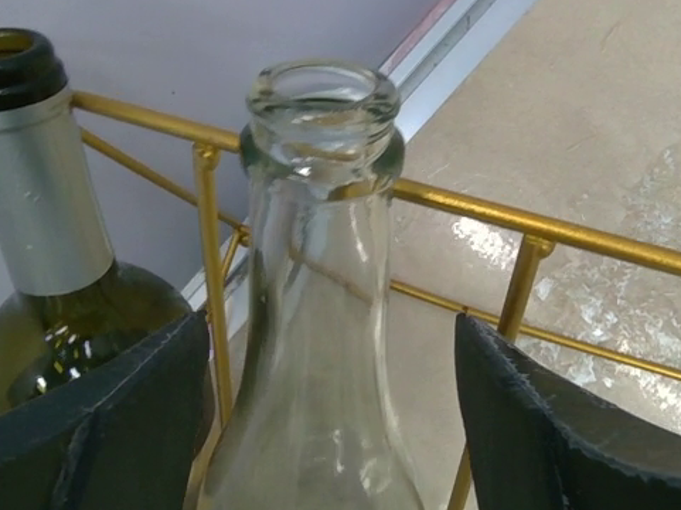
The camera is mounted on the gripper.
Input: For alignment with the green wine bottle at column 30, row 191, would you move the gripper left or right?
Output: left
